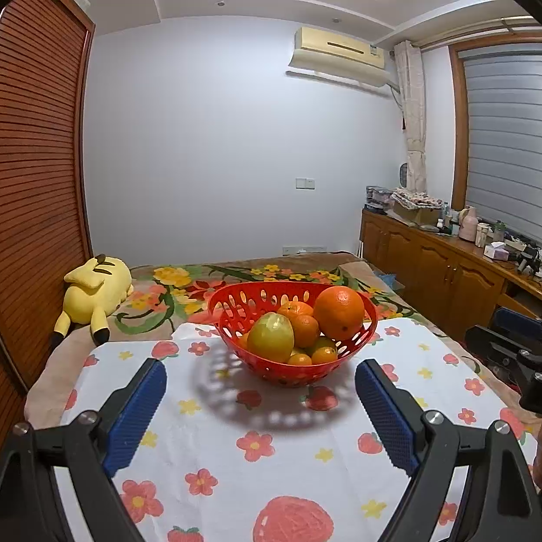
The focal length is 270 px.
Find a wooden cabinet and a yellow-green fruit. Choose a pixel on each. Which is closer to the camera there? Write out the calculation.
Wooden cabinet: pixel (438, 269), depth: about 144.1 cm
Yellow-green fruit: pixel (271, 337), depth: about 31.0 cm
Compare the depths: 31.0 < 144.1
Closer to the camera: yellow-green fruit
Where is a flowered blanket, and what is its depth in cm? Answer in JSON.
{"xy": [177, 281], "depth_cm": 129.1}
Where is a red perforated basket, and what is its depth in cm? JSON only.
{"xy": [228, 305], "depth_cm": 43.0}
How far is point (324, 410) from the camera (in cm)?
32.5
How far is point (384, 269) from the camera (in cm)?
205.1
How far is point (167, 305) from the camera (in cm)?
108.8
